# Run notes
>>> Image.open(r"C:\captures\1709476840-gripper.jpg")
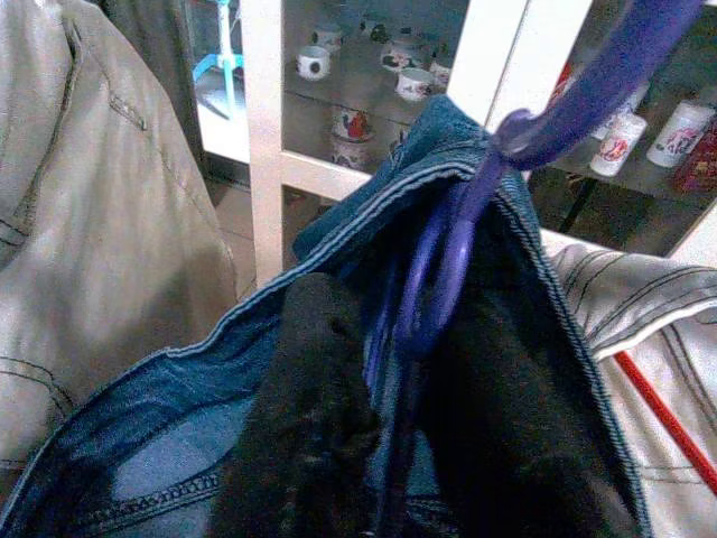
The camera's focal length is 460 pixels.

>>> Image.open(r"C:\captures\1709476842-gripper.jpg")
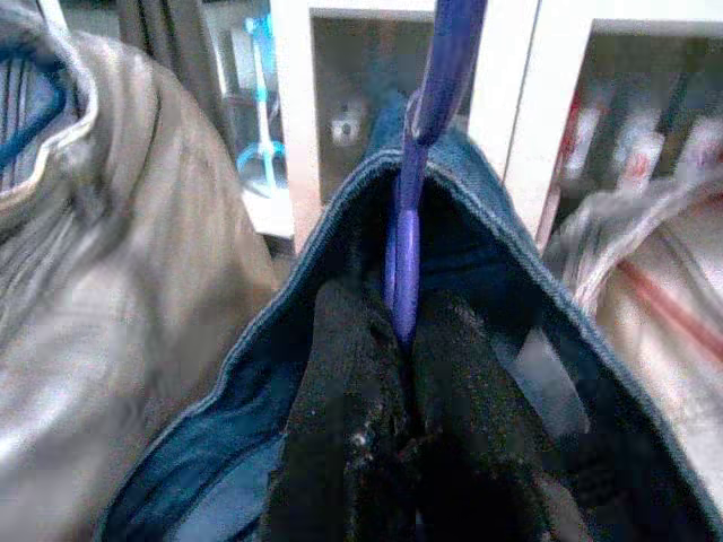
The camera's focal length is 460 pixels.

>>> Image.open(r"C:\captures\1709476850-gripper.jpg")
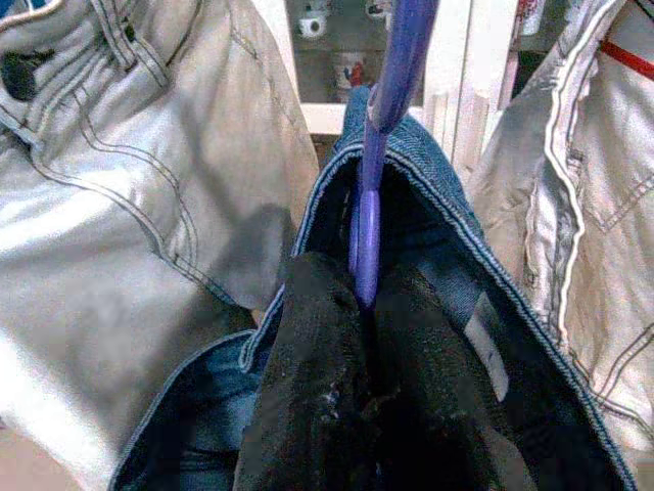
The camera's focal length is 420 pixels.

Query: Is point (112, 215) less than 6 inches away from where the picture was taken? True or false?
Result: False
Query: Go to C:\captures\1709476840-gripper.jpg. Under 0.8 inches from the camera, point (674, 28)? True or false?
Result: False
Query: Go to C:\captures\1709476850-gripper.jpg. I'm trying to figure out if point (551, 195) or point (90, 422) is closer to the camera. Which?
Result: Point (90, 422)
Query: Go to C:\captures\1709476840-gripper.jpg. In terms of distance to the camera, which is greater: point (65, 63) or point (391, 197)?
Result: Point (65, 63)
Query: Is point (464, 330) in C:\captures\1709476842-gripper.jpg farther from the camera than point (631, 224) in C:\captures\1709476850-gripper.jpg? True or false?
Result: False
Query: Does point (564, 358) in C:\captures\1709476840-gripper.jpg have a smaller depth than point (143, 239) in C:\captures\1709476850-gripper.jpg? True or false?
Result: True
